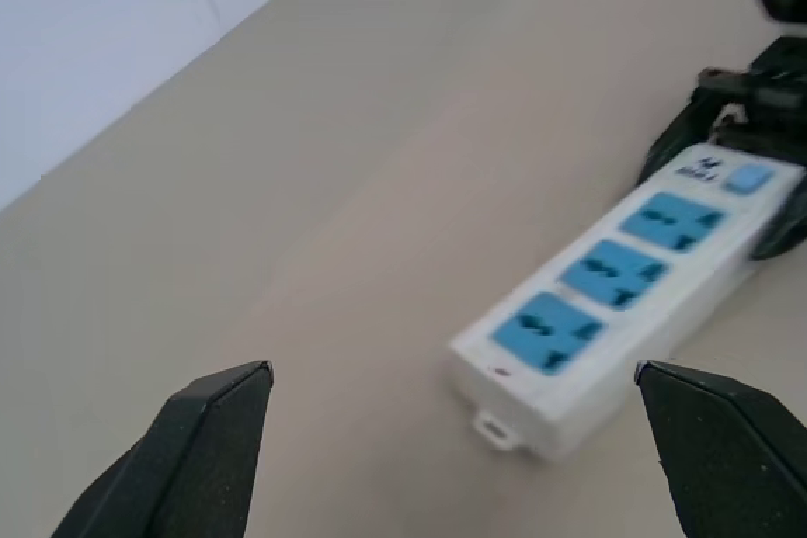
Operator: Suppose the picture is rotated 270 degrees counterclockwise. Is the blue switch at x=751, y=176 then in the bottom or top half?
a. bottom
b. top
Robot: a.
Operator: Which direction should a lid resting on the blue switch at x=751, y=176 be shifted in the image to cover the power strip at x=545, y=365 instead, left or right?
a. left
b. right
Robot: a.
